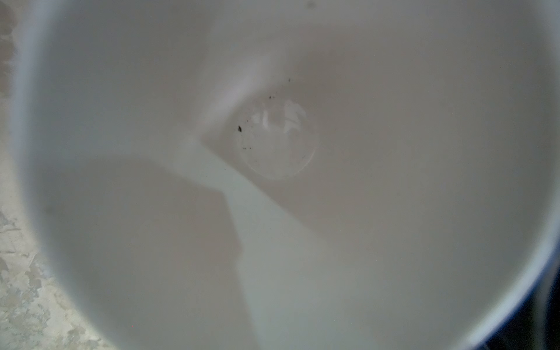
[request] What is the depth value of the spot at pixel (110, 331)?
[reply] That's 7.5 centimetres.
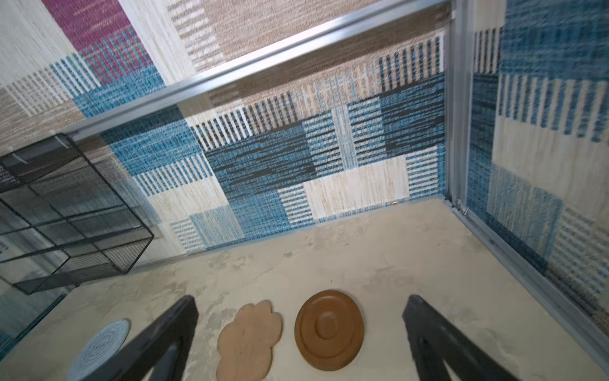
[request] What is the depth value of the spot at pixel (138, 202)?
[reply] That's 59.6 centimetres.
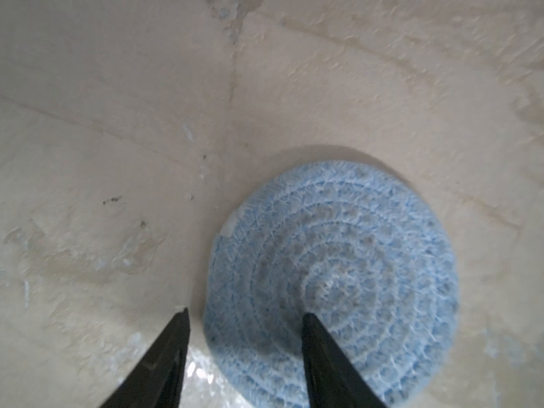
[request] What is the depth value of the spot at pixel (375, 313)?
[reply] That's 10.3 centimetres.
